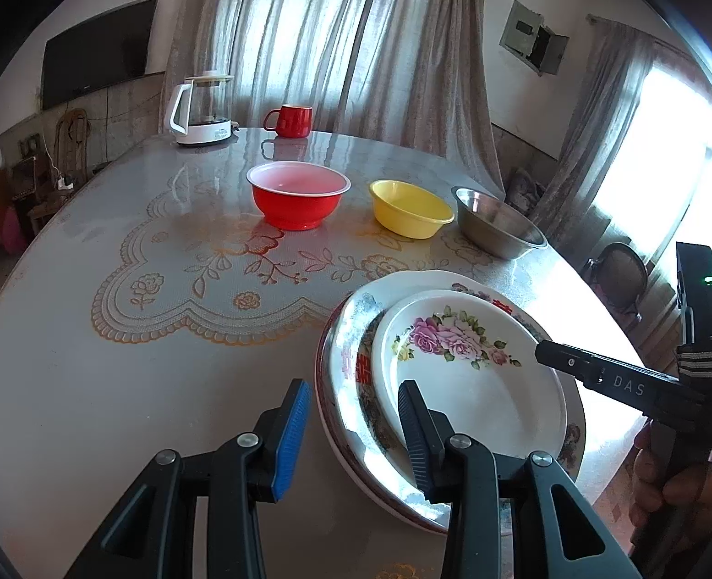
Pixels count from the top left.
### In this picture, how far from the camera is the spot at pixel (249,452), in cm?
approx. 6.7 centimetres

### From this vantage point, how far off is the spot at pixel (514,175), in cm?
approx. 229.8 centimetres

### Find the distance between the spot at pixel (205,197) and the camera. In cm, please.
approx. 32.2 centimetres

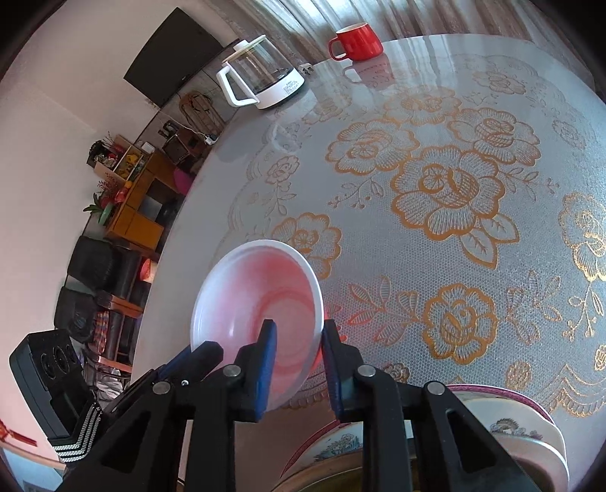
### In this picture, how far from the camera is the spot at pixel (353,276), in cm?
approx. 18.7 centimetres

### From this vantage point, how far off is the spot at pixel (126,117), in cm?
approx. 165.5 centimetres

### Find the distance between the spot at pixel (465,164) and the camera. In cm, please.
approx. 16.4 centimetres

